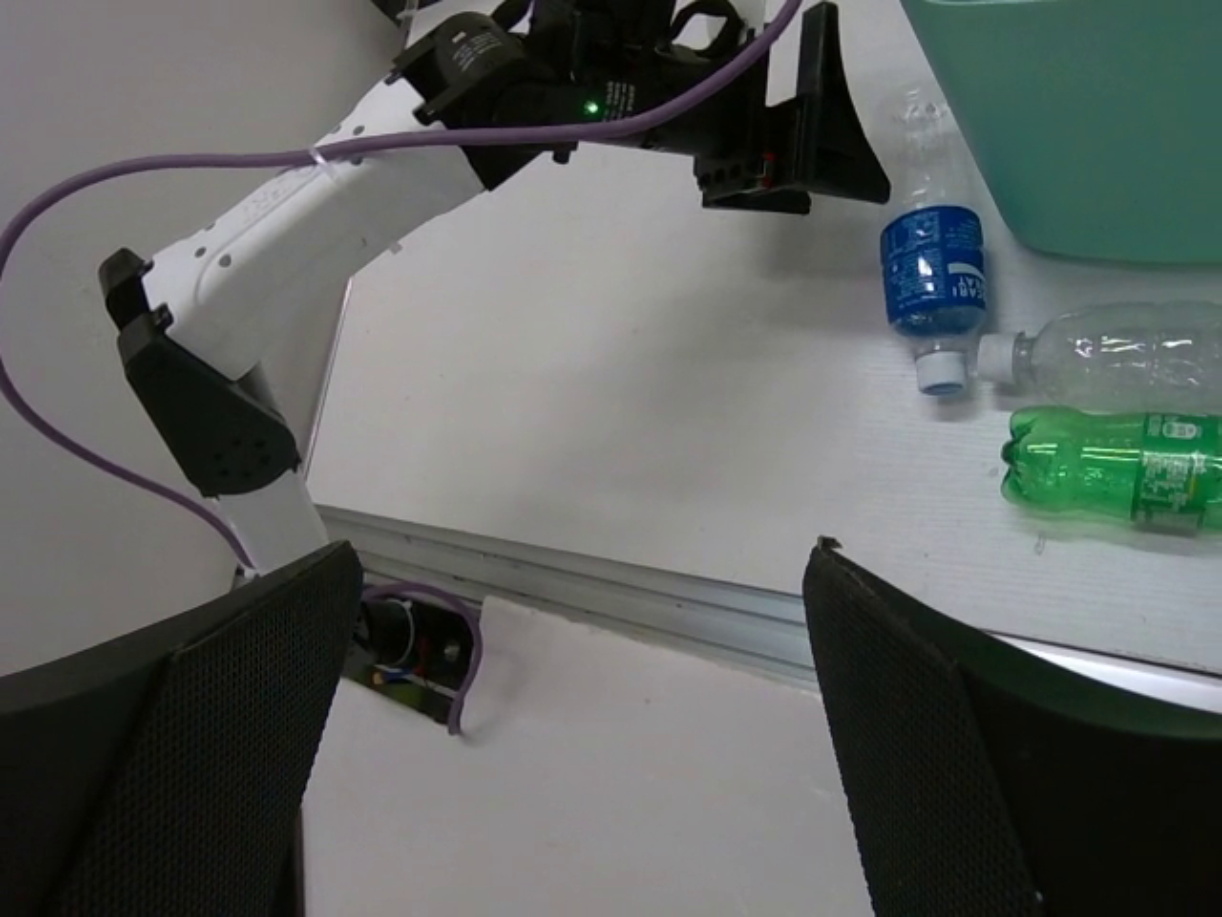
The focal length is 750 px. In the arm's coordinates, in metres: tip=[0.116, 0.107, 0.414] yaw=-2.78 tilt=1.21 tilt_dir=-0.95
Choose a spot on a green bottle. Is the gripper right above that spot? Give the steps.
Green bottle: at (1148, 469)
Spot straight below the gripper: (966, 625)
Error right in the image ≈ 0.105 m
Error up in the image ≈ 0.075 m
Image right, in the arm's axes = (cos(yaw), sin(yaw)) = (cos(-2.78), sin(-2.78)) = (-0.935, -0.354)
Image up, in the arm's axes = (-sin(yaw), cos(yaw)) = (0.354, -0.935)
Move = error right * image right + error up * image up = 0.105 * (-0.935, -0.354) + 0.075 * (0.354, -0.935) = (-0.072, -0.107) m
New position = tip + move = (0.116, 0.107) + (-0.072, -0.107) = (0.044, 0.000) m
Distance to move = sqrt((-0.072)^2 + (-0.107)^2) = 0.129 m
Lined up (within 0.02 m)? 0.129 >= 0.02, so no
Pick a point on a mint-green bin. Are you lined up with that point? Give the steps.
Mint-green bin: at (1083, 100)
Spot straight below the gripper: (966, 625)
Error right in the image ≈ 0.101 m
Error up in the image ≈ 0.213 m
Image right, in the arm's axes = (cos(yaw), sin(yaw)) = (cos(-2.78), sin(-2.78)) = (-0.935, -0.354)
Image up, in the arm's axes = (-sin(yaw), cos(yaw)) = (0.354, -0.935)
Move = error right * image right + error up * image up = 0.101 * (-0.935, -0.354) + 0.213 * (0.354, -0.935) = (-0.019, -0.235) m
New position = tip + move = (0.116, 0.107) + (-0.019, -0.235) = (0.097, -0.128) m
Distance to move = sqrt((-0.019)^2 + (-0.235)^2) = 0.236 m
Lined up (within 0.02 m)? 0.236 >= 0.02, so no
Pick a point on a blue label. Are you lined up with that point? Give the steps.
Blue label: at (936, 243)
Spot straight below the gripper: (966, 625)
Error right in the image ≈ 0.016 m (measured in the arm's xy plane; from this camera angle, the point appears left of the landing spot)
Error up in the image ≈ 0.232 m
Image right, in the arm's axes = (cos(yaw), sin(yaw)) = (cos(-2.78), sin(-2.78)) = (-0.935, -0.354)
Image up, in the arm's axes = (-sin(yaw), cos(yaw)) = (0.354, -0.935)
Move = error right * image right + error up * image up = 0.016 * (-0.935, -0.354) + 0.232 * (0.354, -0.935) = (0.067, -0.223) m
New position = tip + move = (0.116, 0.107) + (0.067, -0.223) = (0.183, -0.116) m
Distance to move = sqrt(0.067^2 + (-0.223)^2) = 0.233 m
Lined up (within 0.02 m)? 0.233 >= 0.02, so no
